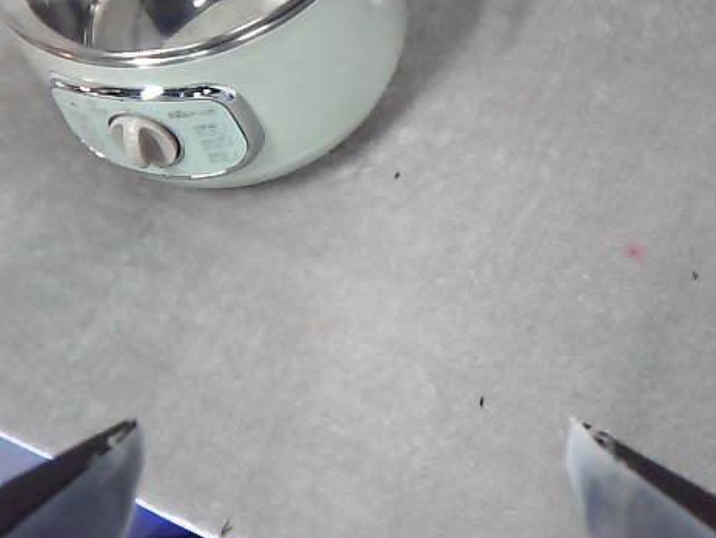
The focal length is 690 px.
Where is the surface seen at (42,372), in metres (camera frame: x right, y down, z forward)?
(-0.200, 0.066, 0.442)

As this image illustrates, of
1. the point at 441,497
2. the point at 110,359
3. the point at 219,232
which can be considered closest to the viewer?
the point at 441,497

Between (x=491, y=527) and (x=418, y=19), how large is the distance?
361 mm

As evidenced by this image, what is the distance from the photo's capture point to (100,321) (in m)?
0.452

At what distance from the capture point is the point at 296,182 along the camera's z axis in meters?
0.477

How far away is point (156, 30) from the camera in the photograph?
50.5 cm

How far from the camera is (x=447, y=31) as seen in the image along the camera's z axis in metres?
0.515

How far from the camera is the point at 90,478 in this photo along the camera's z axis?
0.342ft

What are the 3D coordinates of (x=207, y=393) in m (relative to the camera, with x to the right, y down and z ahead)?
(-0.092, 0.076, 0.421)

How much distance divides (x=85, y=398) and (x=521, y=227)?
292 mm

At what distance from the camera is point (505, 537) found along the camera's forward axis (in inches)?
14.26

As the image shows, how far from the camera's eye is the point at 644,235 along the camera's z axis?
0.425 m

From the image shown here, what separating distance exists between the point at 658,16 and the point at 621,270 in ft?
0.655

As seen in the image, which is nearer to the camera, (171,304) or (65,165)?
(171,304)

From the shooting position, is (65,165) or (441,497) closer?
(441,497)

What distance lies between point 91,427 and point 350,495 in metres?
0.165

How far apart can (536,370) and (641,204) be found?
0.421 feet

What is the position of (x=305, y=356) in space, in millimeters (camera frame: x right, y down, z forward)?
(-32, 54, 422)

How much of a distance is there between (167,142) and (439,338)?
19.4 cm

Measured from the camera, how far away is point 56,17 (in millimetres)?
420

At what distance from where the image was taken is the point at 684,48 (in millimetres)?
479

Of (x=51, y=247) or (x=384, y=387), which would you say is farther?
(x=51, y=247)

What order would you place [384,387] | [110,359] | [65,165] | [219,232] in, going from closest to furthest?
[384,387]
[110,359]
[219,232]
[65,165]
